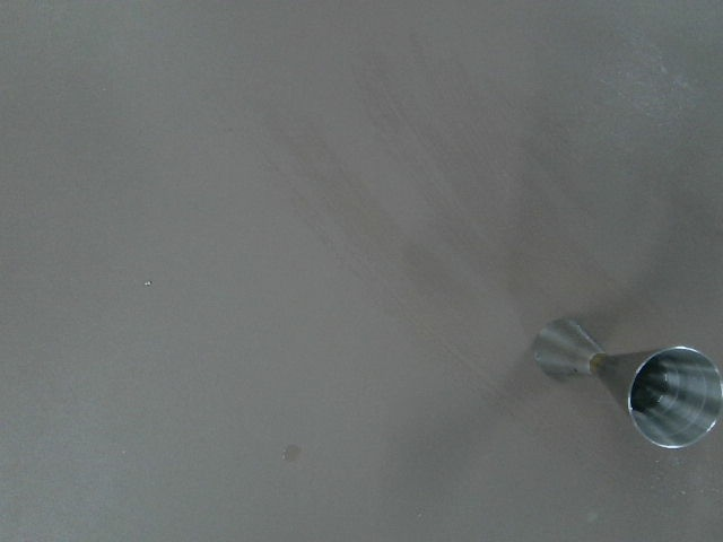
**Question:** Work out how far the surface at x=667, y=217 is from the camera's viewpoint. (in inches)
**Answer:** Roughly 14.2 inches from the viewpoint.

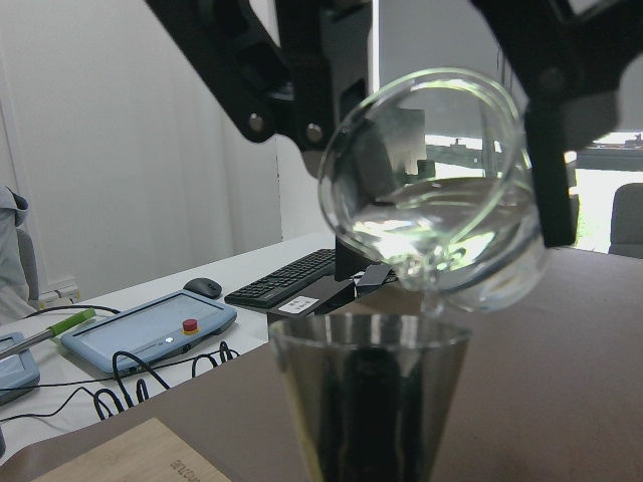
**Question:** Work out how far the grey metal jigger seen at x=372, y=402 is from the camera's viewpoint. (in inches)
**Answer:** Roughly 4.3 inches from the viewpoint.

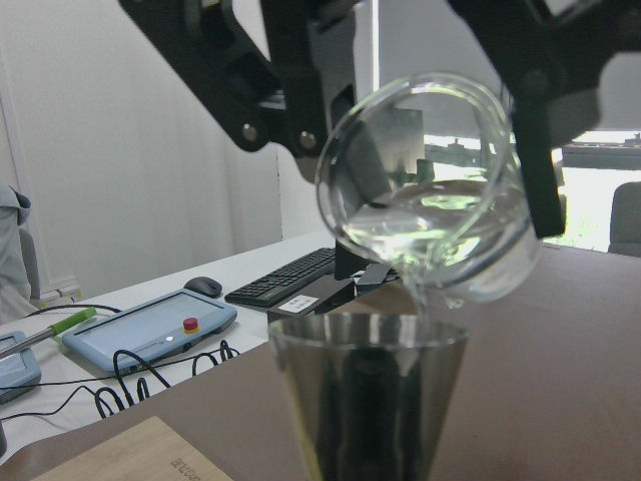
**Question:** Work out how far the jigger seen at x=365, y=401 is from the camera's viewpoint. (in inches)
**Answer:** Roughly 4.2 inches from the viewpoint.

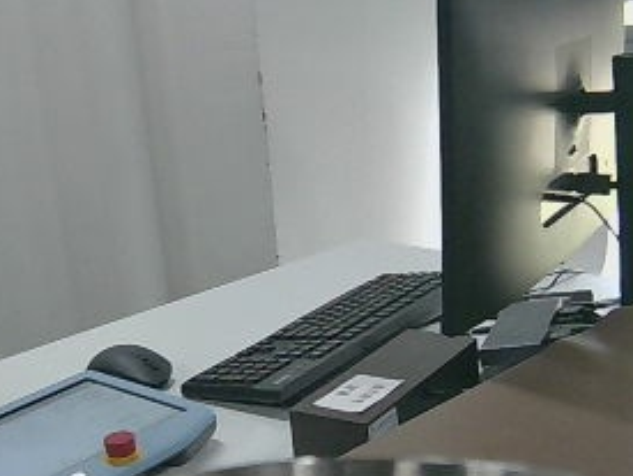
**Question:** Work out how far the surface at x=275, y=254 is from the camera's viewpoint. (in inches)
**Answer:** Roughly 97.0 inches from the viewpoint.

